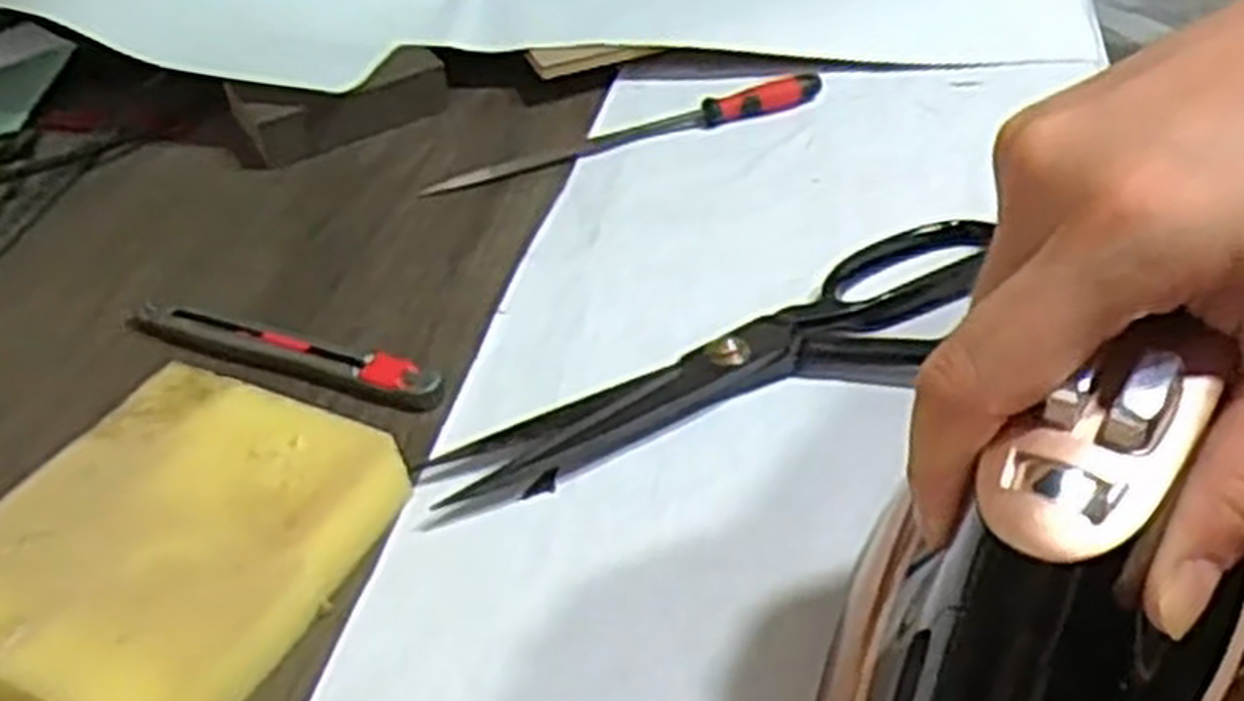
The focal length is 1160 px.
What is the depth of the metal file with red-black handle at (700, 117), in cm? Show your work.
Edges: (429, 186), (823, 87)
Actual span across the view ≈ 19.2 cm
Span in pixels = √((823 − 429)² + (186 − 87)²) = 406 px
Distance = focal length × actual span / span in pixels = 1160 × 19.2 / 406 = 54.9 cm
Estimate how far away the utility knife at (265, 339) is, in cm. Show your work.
Edges: (138, 311), (439, 385)
Actual span across the view ≈ 11.9 cm
Span in pixels = √((439 − 138)² + (385 − 311)²) = 310 px
Distance = focal length × actual span / span in pixels = 1160 × 11.9 / 310 = 44.5 cm
